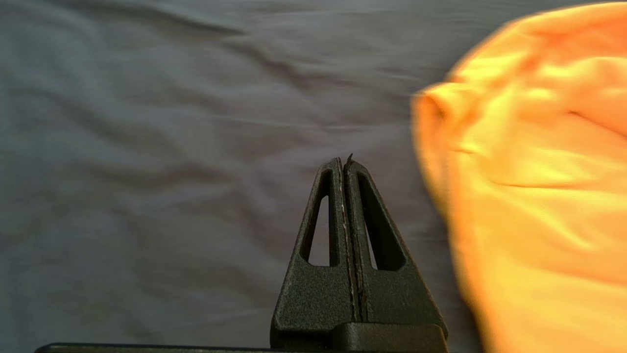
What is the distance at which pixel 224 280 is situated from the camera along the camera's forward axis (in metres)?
0.17

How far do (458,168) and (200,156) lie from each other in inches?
6.14

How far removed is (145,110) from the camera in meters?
0.22

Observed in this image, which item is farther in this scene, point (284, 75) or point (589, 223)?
point (284, 75)

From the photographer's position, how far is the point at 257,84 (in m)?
0.23

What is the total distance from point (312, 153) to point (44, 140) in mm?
176

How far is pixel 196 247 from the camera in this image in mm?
179

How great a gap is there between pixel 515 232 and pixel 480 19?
0.688 feet

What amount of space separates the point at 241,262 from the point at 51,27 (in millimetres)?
251

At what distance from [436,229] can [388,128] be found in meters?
0.07

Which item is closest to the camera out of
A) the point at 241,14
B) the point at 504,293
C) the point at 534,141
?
the point at 504,293

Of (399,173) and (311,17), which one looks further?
(311,17)

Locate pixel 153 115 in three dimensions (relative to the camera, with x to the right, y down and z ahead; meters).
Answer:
(-0.110, -0.044, 0.216)

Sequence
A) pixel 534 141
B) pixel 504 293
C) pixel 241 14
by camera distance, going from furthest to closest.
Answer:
pixel 241 14, pixel 534 141, pixel 504 293

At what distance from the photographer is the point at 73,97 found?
0.22 m

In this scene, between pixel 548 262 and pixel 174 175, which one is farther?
pixel 174 175

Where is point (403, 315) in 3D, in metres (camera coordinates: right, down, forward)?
(0.020, 0.030, 0.071)

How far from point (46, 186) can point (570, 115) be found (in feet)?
1.09

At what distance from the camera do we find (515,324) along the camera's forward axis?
0.15 meters

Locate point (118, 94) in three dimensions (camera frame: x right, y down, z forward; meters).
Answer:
(-0.139, -0.061, 0.223)

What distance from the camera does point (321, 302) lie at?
0.07 m

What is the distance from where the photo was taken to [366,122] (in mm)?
218

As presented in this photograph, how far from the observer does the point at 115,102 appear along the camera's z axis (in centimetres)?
22.0
